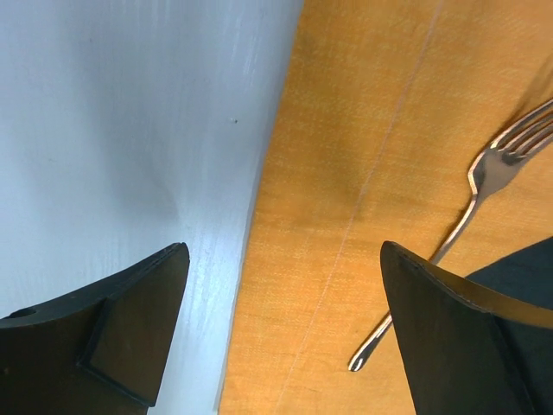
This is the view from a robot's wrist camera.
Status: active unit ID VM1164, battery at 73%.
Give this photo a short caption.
Fork on a wooden surface

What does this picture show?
A metal fork lies on an orange-brown wooden surface beside a pale grey-blue area, with two dark gripper fingers in the foreground.

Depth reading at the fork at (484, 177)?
Close to 154 mm.

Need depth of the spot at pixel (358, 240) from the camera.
The camera is 171 mm from the spot at pixel (358, 240).

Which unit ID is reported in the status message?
VM1164

